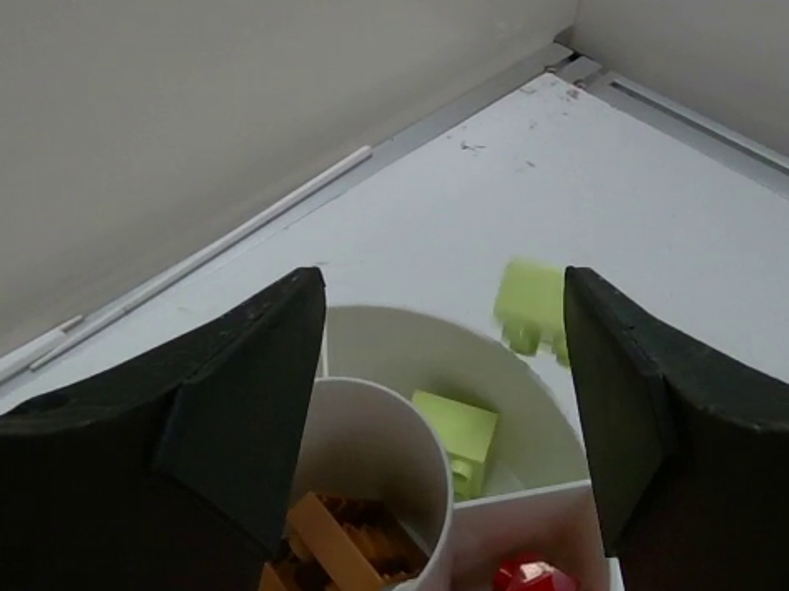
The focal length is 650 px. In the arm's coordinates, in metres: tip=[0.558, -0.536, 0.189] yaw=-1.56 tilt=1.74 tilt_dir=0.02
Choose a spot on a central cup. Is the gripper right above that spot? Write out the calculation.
Central cup: at (376, 434)
Going straight down, the gripper lands at: (432, 555)
Gap right in the image ≈ -0.017 m
Gap up in the image ≈ -0.006 m (as if seen from straight overhead; perspective puts the point's pixel above the landing spot)
Image right, in the arm's axes = (cos(yaw), sin(yaw)) = (cos(-1.56), sin(-1.56)) = (0.011, -1.000)
Image up, in the arm's axes = (-sin(yaw), cos(yaw)) = (1.000, 0.011)
Move = gap right × image right + gap up × image up = -0.017 × (0.011, -1.000) + (-0.006) × (1.000, 0.011) = (-0.006, 0.017) m
Target = tip + move = (0.558, -0.536) + (-0.006, 0.017) = (0.552, -0.519) m
Length of the move = √((-0.006)² + 0.017²) = 0.018 m
Lined up (within 0.02 m)? 0.018 < 0.02, so yes
